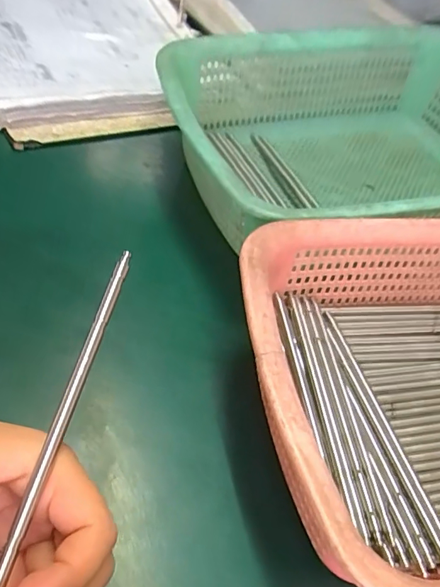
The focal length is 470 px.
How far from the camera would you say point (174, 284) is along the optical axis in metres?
0.35

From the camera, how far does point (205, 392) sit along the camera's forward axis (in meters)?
0.30

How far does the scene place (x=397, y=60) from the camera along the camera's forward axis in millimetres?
507

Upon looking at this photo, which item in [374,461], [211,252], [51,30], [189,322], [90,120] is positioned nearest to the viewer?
[374,461]

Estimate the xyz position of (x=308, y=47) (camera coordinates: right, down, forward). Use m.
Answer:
(0.072, -0.194, 0.479)

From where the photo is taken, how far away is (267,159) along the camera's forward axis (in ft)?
1.55

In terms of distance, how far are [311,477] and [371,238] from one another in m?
0.18

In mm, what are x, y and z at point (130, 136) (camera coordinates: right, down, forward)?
(-83, -130, 475)

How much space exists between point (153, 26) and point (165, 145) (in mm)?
173

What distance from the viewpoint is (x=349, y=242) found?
31.6cm

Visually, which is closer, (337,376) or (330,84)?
(337,376)

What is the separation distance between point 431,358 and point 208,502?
18.2 centimetres

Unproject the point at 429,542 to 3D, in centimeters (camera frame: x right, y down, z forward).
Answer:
(10.5, 12.5, 22.0)

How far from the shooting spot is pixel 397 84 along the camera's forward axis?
52.2 centimetres

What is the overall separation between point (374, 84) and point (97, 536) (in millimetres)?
488

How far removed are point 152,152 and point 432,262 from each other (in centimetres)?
25.8

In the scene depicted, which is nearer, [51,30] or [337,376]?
[337,376]

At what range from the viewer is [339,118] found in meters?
0.53

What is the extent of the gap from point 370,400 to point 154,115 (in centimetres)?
33.6

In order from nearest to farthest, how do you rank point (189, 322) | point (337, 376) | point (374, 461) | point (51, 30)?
point (374, 461), point (337, 376), point (189, 322), point (51, 30)

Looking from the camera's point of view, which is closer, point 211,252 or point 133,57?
point 211,252

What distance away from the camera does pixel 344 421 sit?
0.859ft

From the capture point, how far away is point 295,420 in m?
0.20
